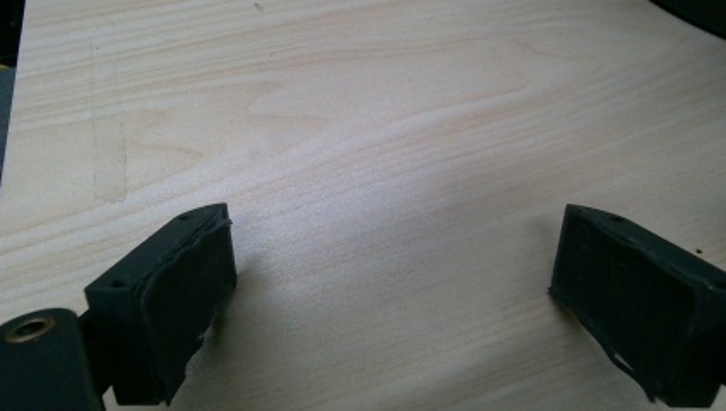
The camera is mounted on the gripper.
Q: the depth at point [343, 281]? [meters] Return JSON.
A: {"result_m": 0.11}
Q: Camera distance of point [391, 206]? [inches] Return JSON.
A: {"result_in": 5}
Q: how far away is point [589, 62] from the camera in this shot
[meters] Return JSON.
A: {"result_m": 0.15}
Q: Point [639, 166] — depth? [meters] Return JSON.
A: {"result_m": 0.13}
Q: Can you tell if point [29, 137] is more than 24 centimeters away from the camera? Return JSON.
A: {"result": false}
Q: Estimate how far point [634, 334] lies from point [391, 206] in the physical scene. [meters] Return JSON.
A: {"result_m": 0.07}
